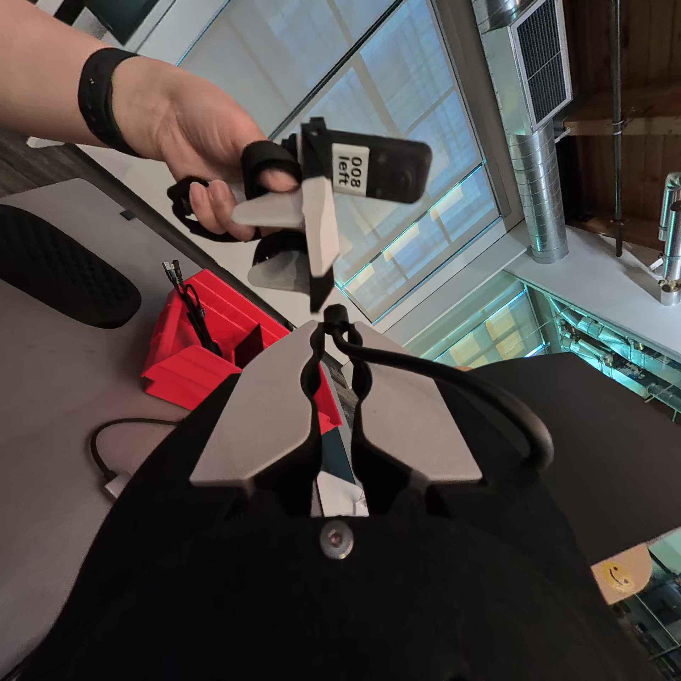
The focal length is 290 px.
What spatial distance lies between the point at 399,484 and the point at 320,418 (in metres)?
0.400

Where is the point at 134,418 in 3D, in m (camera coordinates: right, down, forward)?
(-0.225, 0.086, 0.312)

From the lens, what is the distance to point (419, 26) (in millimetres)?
2318

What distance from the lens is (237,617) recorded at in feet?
0.137

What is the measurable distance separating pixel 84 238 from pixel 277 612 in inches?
23.32

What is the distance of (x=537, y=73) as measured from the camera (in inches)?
74.43

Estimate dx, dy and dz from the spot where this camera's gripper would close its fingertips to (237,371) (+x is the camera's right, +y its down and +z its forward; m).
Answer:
(-0.127, 0.046, 0.211)

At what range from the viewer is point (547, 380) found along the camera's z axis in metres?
0.503

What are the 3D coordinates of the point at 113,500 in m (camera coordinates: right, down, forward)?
(-0.200, 0.141, 0.252)

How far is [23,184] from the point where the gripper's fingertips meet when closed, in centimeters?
227.8

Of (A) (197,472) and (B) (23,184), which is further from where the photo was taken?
(B) (23,184)

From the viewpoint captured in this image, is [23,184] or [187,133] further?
[23,184]

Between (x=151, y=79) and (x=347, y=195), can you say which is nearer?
(x=151, y=79)

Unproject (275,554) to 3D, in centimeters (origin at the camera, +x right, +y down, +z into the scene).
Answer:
(-1.1, 3.6, 4.8)

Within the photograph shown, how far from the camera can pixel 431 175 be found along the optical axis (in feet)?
9.837

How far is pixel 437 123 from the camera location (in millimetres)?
2749

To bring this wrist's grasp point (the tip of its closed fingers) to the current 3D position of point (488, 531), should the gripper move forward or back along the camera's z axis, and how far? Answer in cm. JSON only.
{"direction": "back", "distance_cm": 9.0}

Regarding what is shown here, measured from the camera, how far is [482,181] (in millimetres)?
3200

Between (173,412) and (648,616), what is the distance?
23.020ft

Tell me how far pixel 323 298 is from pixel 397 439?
0.366ft

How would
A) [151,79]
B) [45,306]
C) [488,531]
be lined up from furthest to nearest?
[45,306] → [151,79] → [488,531]

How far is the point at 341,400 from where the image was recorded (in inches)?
126.70

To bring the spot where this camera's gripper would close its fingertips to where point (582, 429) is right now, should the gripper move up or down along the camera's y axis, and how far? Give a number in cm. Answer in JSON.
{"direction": "down", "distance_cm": 13.8}

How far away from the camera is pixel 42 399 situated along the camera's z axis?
26.0 centimetres

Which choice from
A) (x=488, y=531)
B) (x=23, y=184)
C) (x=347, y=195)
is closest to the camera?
(x=488, y=531)

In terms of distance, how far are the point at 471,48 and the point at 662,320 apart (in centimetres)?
271.1

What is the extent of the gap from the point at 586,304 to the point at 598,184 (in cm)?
131.5
